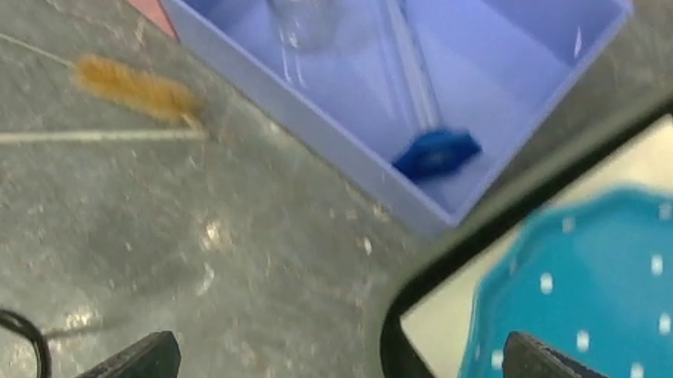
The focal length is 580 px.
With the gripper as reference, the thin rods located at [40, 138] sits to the left.
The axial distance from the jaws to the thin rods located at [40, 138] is 235 millimetres.
